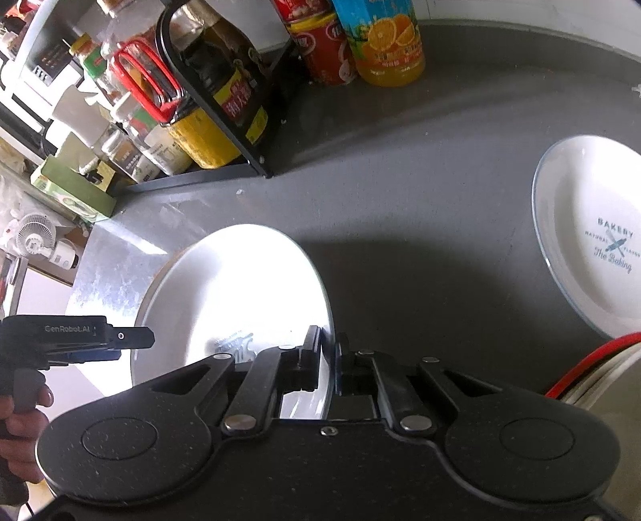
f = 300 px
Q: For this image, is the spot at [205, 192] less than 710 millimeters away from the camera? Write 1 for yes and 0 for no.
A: 1
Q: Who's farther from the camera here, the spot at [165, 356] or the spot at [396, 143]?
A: the spot at [396, 143]
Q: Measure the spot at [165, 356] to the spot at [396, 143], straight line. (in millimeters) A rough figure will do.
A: 268 millimeters
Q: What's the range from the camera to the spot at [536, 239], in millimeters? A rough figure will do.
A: 184 millimeters
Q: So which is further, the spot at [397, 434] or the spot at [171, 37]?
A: the spot at [171, 37]
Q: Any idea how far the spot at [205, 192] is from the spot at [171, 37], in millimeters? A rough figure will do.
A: 186 millimeters
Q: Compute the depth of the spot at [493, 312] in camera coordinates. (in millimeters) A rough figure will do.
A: 180 millimeters
